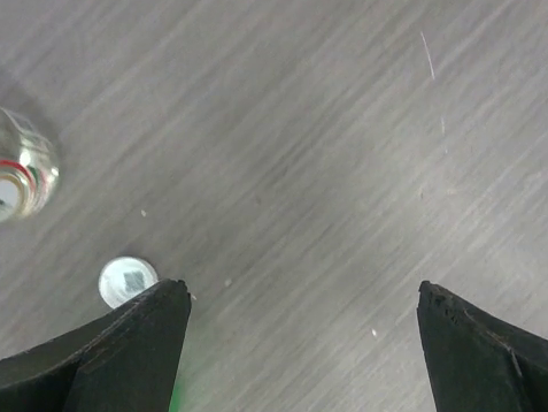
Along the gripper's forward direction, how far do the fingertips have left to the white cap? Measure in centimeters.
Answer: Something like 7 centimeters.
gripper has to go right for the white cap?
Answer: nope
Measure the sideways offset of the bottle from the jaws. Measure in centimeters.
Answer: Estimate: 14 centimeters to the left.
